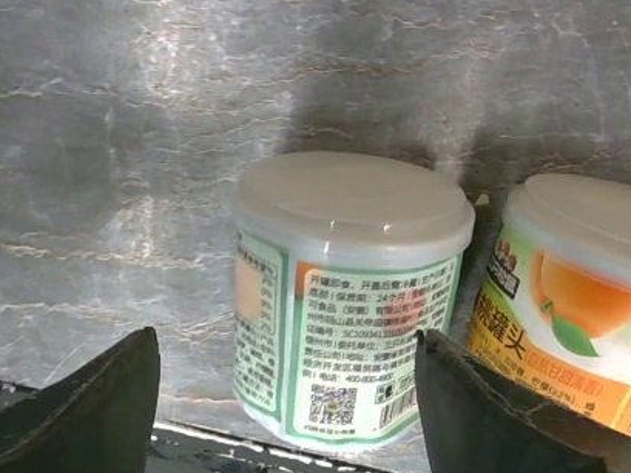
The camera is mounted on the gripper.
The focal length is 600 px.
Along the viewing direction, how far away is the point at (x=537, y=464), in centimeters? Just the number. 7.6
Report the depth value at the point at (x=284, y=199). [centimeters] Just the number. 15.7
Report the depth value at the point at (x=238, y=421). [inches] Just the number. 9.7
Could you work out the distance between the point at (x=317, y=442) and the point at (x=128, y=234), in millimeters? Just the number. 103
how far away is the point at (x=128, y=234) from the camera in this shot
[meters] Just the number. 0.217
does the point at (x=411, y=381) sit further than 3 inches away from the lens yes
